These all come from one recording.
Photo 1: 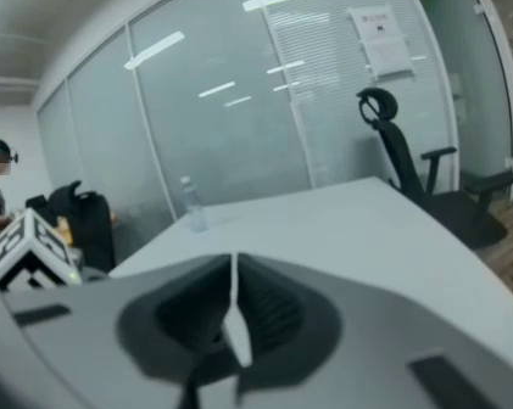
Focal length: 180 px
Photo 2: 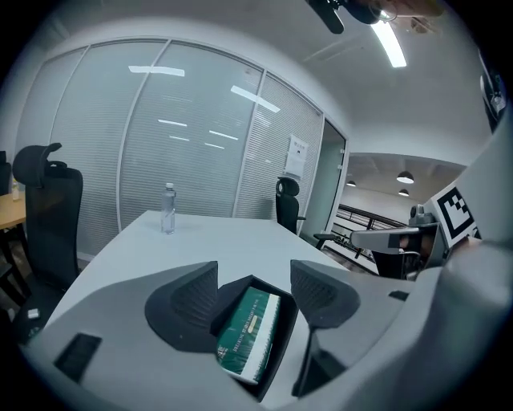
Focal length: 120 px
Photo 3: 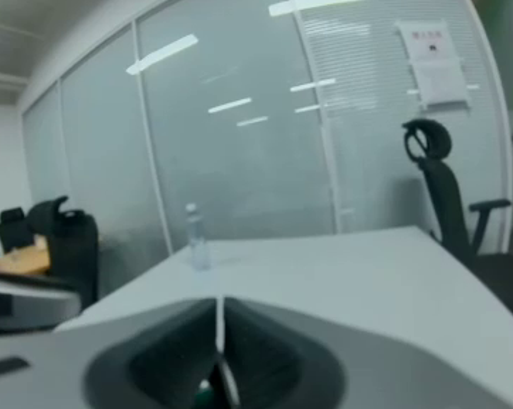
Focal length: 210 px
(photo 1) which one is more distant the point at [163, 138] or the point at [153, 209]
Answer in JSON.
{"estimate": "point at [153, 209]"}
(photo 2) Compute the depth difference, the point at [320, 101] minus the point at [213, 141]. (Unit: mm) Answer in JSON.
{"estimate_mm": 438}
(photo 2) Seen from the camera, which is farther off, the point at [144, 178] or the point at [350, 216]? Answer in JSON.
{"estimate": "point at [350, 216]"}
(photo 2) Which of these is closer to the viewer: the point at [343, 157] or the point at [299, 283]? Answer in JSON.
{"estimate": "point at [299, 283]"}
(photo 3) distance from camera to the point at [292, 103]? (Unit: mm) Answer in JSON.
{"estimate_mm": 1055}
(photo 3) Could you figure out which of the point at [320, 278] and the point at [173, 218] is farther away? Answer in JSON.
{"estimate": "point at [173, 218]"}
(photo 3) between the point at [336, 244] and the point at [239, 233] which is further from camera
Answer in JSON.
{"estimate": "point at [239, 233]"}
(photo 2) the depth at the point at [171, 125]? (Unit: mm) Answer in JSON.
{"estimate_mm": 768}
